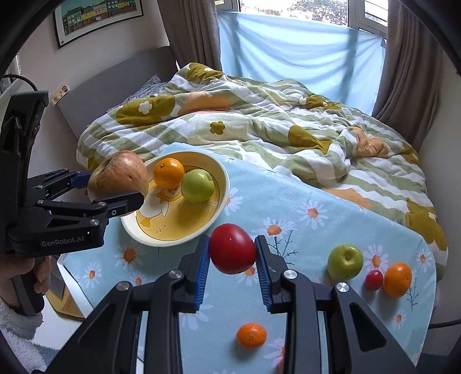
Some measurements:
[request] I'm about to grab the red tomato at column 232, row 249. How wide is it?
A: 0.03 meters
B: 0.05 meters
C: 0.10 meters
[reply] A
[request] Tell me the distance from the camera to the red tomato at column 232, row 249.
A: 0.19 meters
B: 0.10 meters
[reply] B
